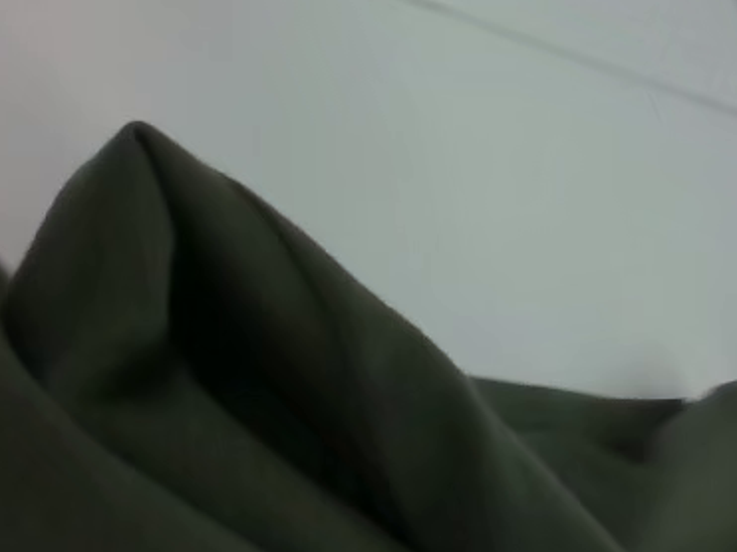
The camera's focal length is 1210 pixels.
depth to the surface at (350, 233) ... 41 centimeters
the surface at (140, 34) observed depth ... 38 centimeters
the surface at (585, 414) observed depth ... 46 centimeters
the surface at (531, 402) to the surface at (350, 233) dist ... 9 centimeters
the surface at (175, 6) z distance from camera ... 40 centimeters
